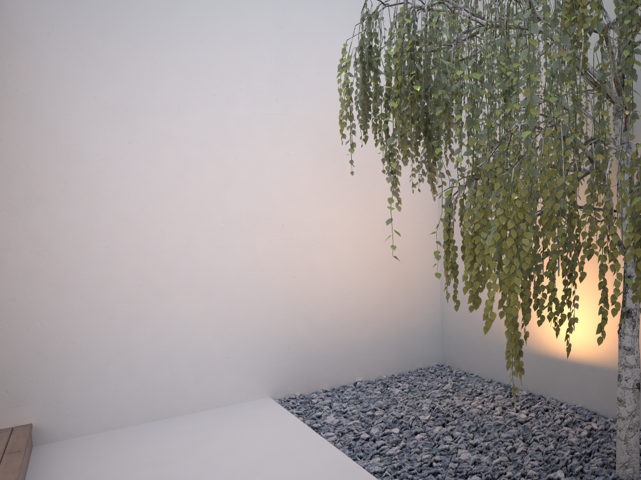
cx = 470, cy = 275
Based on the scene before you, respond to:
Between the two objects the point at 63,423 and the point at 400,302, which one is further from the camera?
the point at 400,302

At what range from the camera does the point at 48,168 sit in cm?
297

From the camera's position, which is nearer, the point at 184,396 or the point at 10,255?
the point at 10,255

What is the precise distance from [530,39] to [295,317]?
3.05 meters

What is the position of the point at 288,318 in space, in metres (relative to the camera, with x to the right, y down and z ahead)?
(-1.30, 0.31, 3.82)

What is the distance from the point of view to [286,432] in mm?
3056

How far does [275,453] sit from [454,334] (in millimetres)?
1968

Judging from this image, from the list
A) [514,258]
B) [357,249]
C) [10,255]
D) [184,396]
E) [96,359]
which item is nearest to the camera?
[514,258]

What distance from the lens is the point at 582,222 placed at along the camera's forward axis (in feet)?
4.83

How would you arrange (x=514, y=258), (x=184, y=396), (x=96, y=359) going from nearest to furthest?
(x=514, y=258) → (x=96, y=359) → (x=184, y=396)

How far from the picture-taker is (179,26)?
3.32 meters

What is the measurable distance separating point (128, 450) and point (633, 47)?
10.3ft

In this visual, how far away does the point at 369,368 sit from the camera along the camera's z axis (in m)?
4.22

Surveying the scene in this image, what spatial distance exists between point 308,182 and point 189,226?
2.80 feet

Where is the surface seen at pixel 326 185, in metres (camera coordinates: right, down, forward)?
(-1.08, -0.68, 3.94)

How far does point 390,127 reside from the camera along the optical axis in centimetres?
423

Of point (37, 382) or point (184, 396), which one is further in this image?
point (184, 396)

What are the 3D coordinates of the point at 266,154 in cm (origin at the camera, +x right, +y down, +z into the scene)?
(-143, -84, 367)

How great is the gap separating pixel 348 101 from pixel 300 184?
187 centimetres

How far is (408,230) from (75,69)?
7.79 ft

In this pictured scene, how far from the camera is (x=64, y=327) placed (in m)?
3.05

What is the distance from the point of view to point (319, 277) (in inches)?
155

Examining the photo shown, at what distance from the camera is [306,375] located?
392 cm
